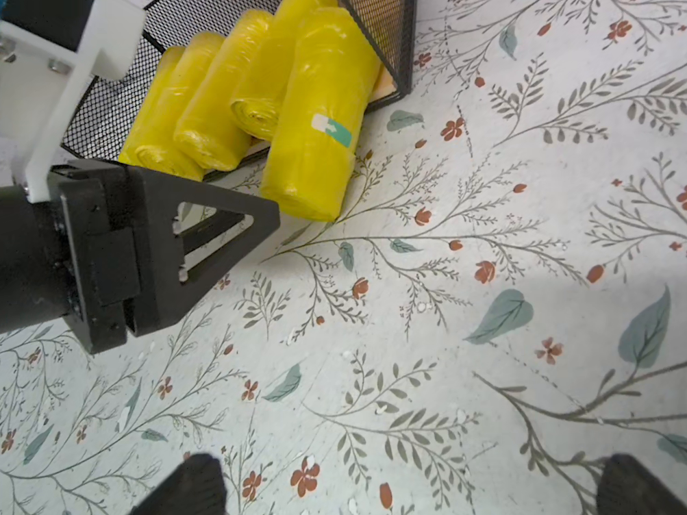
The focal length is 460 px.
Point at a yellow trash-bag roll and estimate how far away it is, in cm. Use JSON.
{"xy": [334, 71], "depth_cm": 30.7}
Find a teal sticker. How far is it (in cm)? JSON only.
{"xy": [320, 122], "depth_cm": 29.5}
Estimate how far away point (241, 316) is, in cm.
31.2
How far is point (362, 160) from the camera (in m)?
0.329
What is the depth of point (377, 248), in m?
0.280
